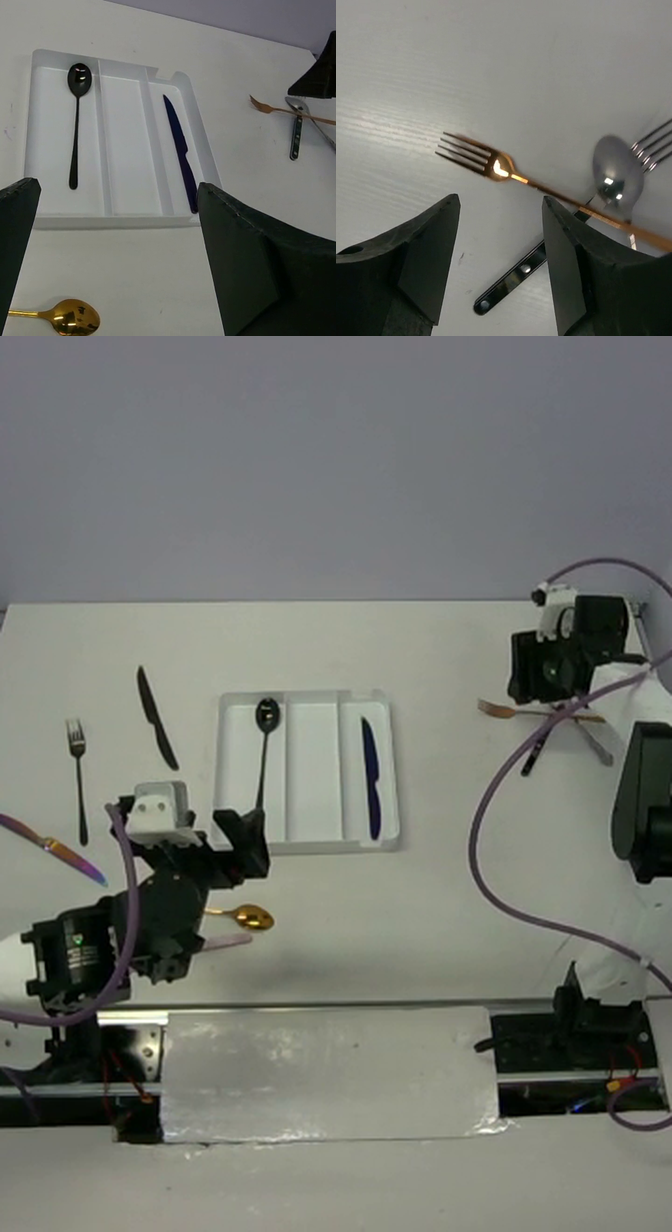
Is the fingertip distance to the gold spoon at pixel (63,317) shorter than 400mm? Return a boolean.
true
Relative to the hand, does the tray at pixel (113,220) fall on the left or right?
left
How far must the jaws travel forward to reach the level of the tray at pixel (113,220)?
roughly 89mm
